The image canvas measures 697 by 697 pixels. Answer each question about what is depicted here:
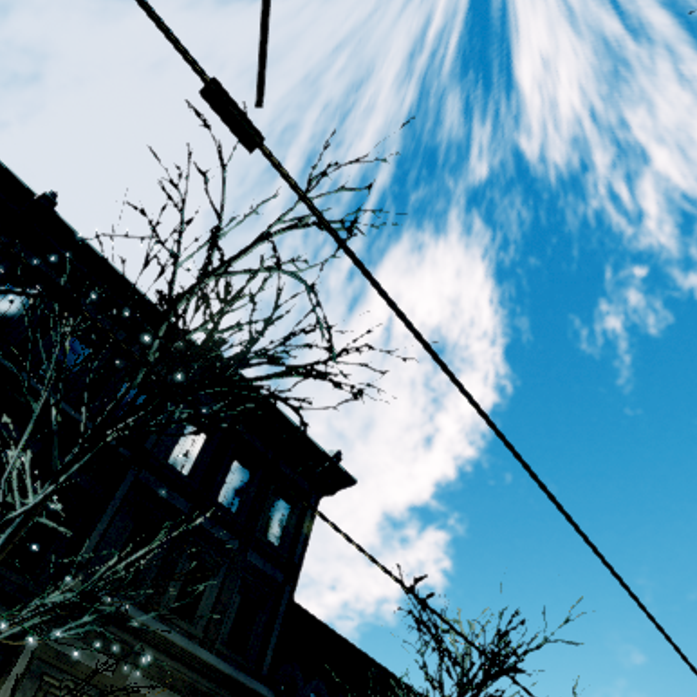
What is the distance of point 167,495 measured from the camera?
41.9ft

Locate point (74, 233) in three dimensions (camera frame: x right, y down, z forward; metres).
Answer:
(-6.36, -2.53, 13.76)

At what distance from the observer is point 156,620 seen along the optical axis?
36.1ft

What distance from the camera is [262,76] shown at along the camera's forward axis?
2.06 meters

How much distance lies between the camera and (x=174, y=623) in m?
11.5

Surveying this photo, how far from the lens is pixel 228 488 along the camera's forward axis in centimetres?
1442

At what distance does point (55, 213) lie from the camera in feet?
44.5

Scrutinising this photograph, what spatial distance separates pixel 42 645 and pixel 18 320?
6.71 metres

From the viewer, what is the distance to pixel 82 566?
10.5m

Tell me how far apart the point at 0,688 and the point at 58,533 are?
2955 mm

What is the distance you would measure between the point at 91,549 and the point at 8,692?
108 inches

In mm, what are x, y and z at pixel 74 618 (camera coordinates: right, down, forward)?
(-4992, 4978, 9928)

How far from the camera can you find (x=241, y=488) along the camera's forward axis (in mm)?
14756

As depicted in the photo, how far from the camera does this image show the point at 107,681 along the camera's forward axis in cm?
985

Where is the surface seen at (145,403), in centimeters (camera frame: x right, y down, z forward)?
(-262, 77, 737)
